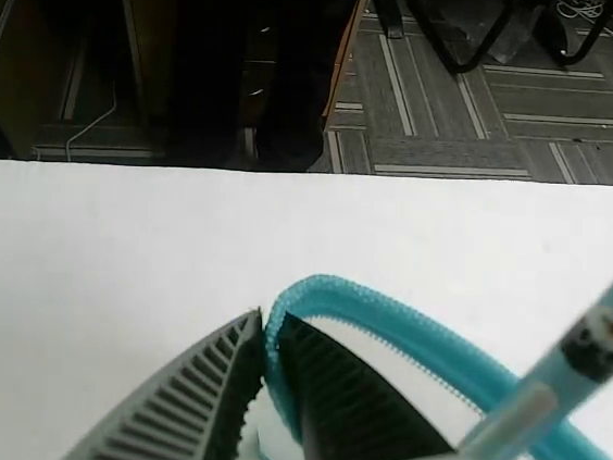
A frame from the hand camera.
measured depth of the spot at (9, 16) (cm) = 106
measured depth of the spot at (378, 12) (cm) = 173
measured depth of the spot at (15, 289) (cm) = 29
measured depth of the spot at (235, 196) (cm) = 34
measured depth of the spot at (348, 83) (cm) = 157
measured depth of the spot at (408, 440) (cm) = 9
